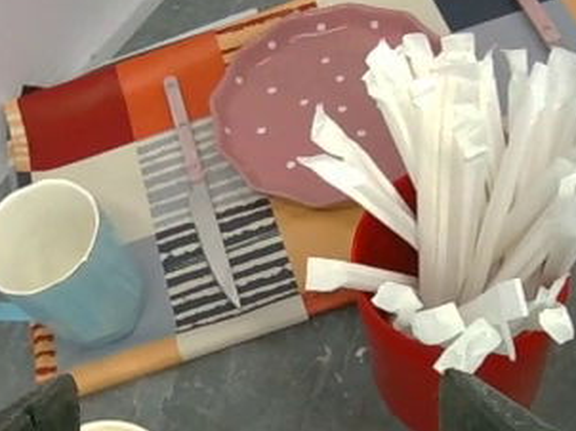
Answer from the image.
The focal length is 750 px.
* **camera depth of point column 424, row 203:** 37.4 centimeters
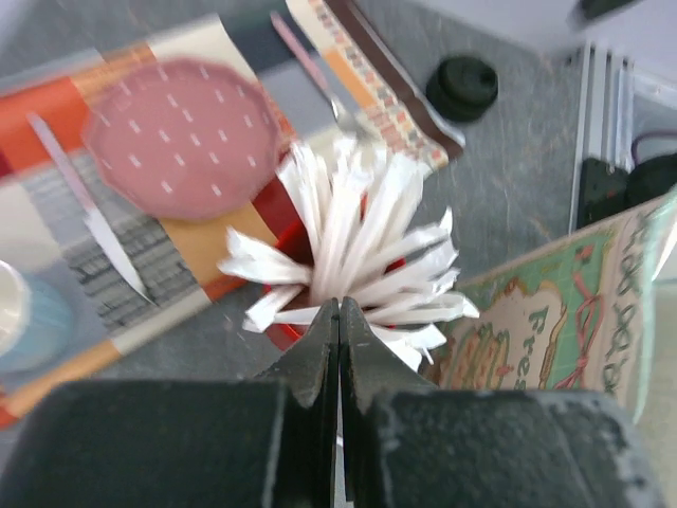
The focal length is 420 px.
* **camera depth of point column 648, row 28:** 60.2 centimeters
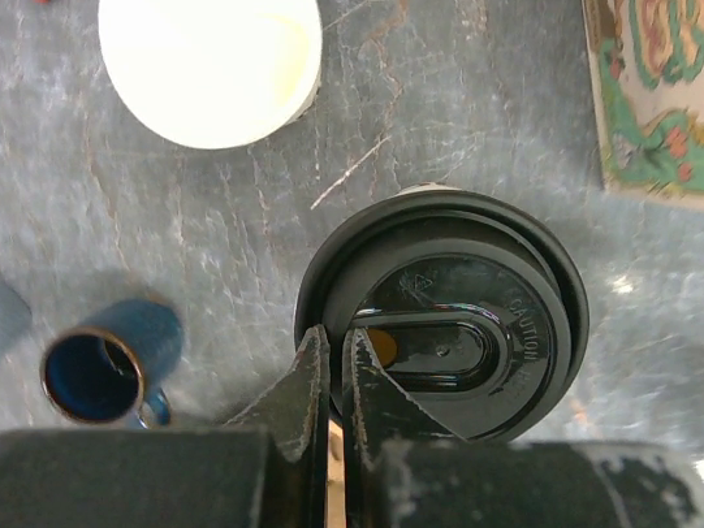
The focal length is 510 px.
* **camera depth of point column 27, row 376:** 38.7 centimeters
